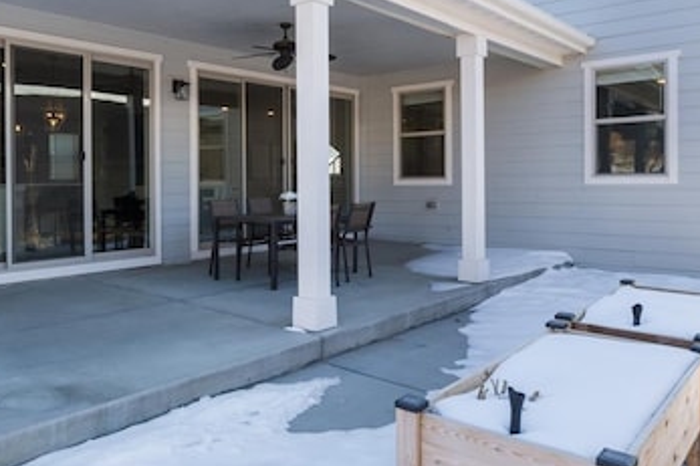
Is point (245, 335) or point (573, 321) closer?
point (573, 321)

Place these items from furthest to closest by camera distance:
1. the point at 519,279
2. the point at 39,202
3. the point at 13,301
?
the point at 519,279 > the point at 39,202 > the point at 13,301

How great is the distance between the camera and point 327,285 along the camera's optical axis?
4.15 meters

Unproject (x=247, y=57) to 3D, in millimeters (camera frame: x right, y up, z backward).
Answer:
(-1203, 2046, -7031)

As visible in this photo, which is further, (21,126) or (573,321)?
(21,126)

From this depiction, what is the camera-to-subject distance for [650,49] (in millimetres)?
7027

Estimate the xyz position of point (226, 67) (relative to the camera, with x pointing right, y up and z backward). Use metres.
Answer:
(-1.42, 1.91, -6.94)

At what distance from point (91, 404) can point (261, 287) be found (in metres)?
2.81

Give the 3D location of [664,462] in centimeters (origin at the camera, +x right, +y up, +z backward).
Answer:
(72, -53, -160)

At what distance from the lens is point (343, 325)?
419 centimetres

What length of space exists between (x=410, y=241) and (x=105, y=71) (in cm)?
478

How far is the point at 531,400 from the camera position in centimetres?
165

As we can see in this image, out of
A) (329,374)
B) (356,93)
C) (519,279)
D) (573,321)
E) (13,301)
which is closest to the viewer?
(573,321)

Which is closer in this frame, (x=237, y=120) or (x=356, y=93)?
(x=237, y=120)

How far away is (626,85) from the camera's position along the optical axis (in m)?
7.28

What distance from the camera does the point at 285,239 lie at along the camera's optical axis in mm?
7065

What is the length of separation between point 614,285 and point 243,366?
4.30 meters

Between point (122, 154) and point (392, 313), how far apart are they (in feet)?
10.8

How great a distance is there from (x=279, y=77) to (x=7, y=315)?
467 centimetres

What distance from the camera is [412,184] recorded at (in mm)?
8858

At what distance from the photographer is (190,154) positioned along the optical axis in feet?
21.8

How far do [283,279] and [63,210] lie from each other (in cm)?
220

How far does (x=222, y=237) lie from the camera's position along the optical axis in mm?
7329
